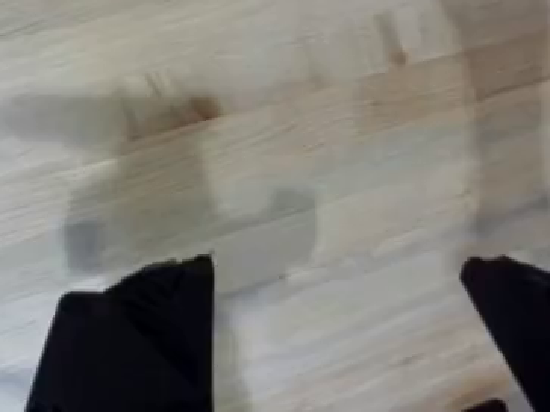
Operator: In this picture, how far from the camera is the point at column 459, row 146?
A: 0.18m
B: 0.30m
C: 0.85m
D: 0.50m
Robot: D
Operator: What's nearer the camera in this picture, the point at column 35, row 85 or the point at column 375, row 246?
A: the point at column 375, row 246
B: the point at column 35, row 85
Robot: B
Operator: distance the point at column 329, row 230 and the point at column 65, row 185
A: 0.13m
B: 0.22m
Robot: B
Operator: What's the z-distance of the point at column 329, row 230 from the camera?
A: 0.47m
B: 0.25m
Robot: A
